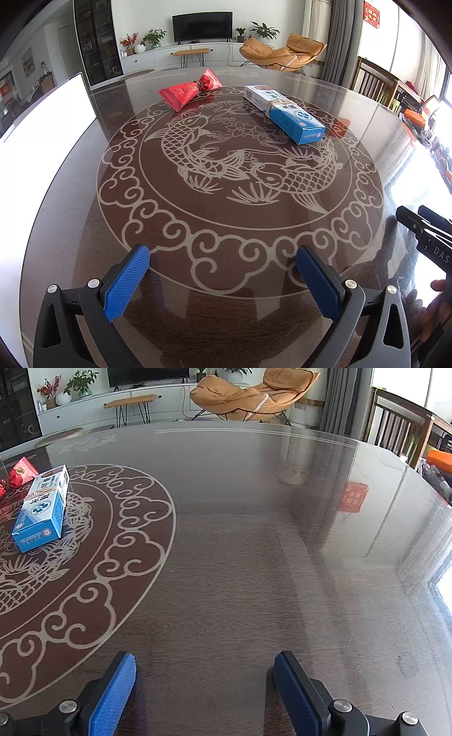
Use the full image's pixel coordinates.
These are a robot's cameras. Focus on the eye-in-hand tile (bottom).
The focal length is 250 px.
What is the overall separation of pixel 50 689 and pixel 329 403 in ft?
9.137

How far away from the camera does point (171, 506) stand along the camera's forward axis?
0.216 meters

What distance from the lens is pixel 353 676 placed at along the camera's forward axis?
113 millimetres

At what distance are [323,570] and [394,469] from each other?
1.198ft

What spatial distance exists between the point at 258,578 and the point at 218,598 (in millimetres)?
31

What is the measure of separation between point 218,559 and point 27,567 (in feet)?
0.503

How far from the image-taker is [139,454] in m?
0.313

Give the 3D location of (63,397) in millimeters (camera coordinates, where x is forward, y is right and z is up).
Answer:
(2044, -1757, 1889)

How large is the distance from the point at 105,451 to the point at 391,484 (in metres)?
0.440

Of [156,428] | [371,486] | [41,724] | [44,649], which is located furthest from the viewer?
[156,428]

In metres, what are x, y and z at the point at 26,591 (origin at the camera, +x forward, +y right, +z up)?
(0.139, -0.145, -0.023)

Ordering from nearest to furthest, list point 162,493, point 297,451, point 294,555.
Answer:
point 294,555 < point 162,493 < point 297,451

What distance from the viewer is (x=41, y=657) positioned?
0.347 feet

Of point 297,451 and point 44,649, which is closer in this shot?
point 44,649

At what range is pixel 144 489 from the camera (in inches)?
9.41

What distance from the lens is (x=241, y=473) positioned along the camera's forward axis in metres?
0.271

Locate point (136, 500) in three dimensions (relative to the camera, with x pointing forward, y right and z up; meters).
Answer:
(0.222, -0.082, 0.050)

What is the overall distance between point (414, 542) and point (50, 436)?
327.0cm

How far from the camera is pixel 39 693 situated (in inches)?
3.57

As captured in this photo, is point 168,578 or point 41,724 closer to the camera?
point 41,724

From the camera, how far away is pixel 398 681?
109 millimetres

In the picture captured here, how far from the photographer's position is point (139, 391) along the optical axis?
7.041ft
